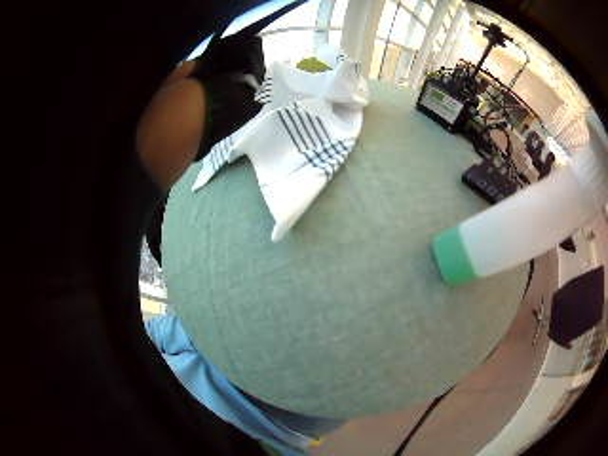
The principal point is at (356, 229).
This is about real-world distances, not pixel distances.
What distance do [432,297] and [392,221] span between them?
0.086 metres

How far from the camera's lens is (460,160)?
0.226 meters

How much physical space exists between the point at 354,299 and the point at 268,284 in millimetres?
76

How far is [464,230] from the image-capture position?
108 mm

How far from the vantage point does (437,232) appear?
15.7 centimetres

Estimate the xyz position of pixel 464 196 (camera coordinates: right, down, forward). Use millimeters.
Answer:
(155, -48, 186)

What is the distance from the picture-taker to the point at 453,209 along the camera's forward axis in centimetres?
17.2

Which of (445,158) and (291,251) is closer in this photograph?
(291,251)

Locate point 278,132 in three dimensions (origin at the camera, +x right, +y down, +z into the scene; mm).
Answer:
(-108, -136, 170)

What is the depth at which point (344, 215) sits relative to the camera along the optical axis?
0.154 m

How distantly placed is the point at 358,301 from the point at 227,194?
0.657 ft

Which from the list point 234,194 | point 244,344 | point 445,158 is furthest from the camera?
point 445,158

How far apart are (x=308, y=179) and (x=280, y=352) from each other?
163 millimetres

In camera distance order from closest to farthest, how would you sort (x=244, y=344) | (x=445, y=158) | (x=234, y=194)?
(x=244, y=344) → (x=234, y=194) → (x=445, y=158)

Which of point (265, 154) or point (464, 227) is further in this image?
point (265, 154)

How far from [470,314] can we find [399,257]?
10.3 centimetres

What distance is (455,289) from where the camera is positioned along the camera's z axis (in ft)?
0.429

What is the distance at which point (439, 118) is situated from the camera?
27.4 centimetres

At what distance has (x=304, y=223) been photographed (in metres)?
0.147

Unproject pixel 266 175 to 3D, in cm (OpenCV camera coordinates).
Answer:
(-10.7, -6.5, 16.0)

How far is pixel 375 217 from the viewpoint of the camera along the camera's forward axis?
15.6 cm

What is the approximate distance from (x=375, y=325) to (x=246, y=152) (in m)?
0.257

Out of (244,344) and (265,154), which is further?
(265,154)
